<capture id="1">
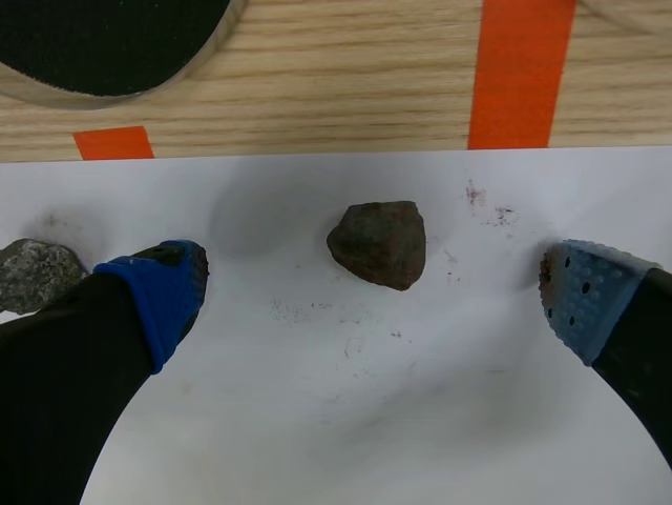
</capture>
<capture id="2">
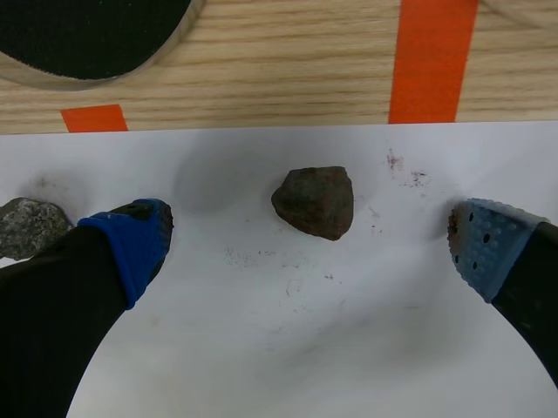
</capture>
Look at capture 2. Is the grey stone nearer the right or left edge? Left
